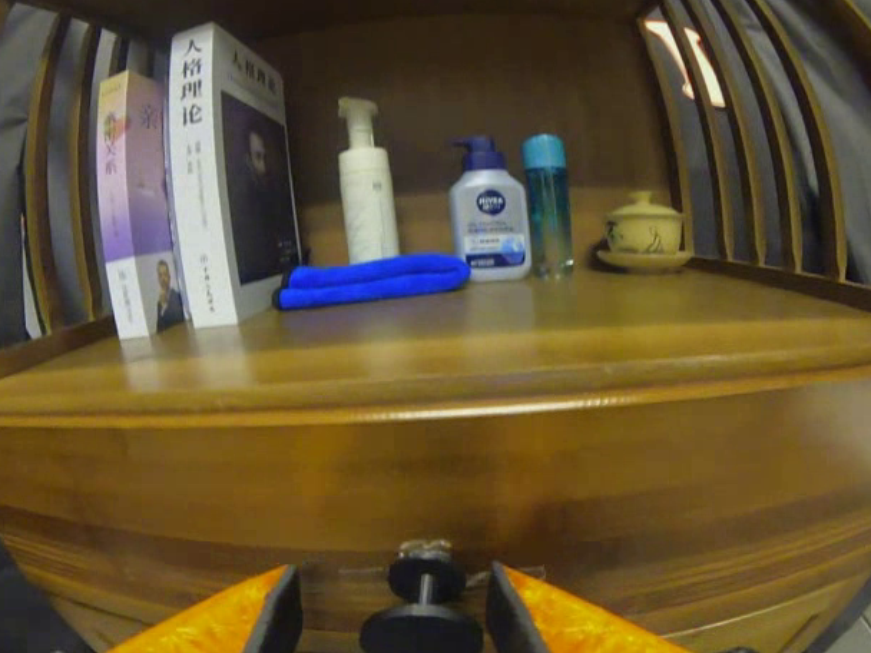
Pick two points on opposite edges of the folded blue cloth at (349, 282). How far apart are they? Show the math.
Actual size ≈ 13.2 cm
Opposite edges: (279, 291), (470, 269)
Size in pixels = √((470 - 279)² + (291 - 269)²) = 192 px
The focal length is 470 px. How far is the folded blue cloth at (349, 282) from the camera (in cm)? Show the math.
Distance from the camera = focal length · actual size / size in pixels = 470 · 13.2 / 192 = 32.3 cm
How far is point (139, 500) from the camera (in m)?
0.158
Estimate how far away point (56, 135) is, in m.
0.227
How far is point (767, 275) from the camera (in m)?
0.269
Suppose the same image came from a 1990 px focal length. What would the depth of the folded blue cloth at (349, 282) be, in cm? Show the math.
Distance from the camera = focal length · actual size / size in pixels = 1990 · 13.2 / 192 = 136.8 cm
